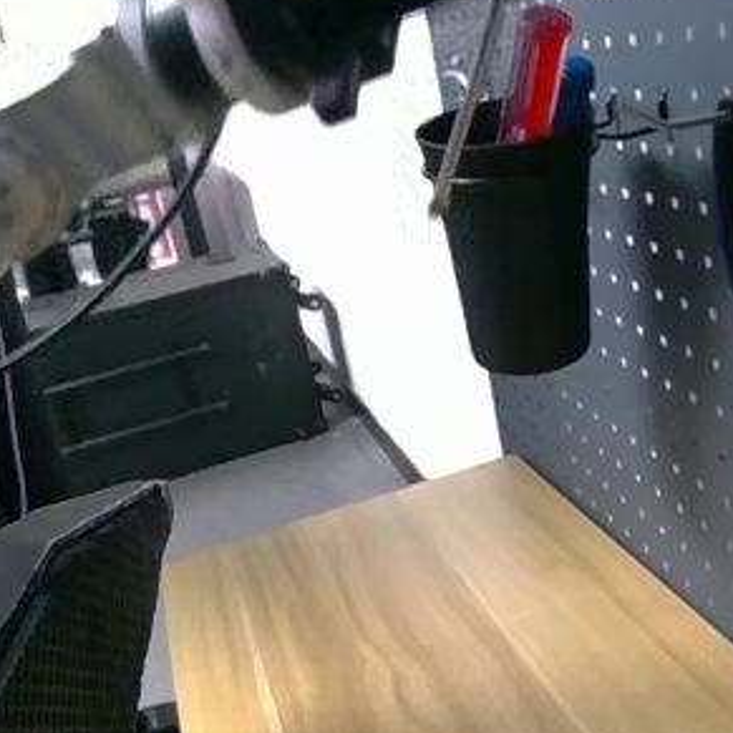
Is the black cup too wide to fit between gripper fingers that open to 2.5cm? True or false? true
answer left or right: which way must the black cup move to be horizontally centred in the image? left
